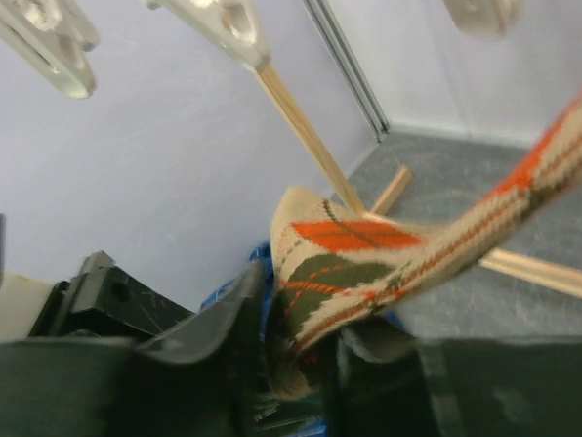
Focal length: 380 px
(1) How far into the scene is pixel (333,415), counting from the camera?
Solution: Looks like 92 mm.
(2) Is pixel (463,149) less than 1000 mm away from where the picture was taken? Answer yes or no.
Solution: Yes
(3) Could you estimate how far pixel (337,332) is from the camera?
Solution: It's 86 mm away.
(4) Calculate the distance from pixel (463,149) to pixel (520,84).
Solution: approx 148 mm
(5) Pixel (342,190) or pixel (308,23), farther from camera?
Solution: Pixel (308,23) is further away.
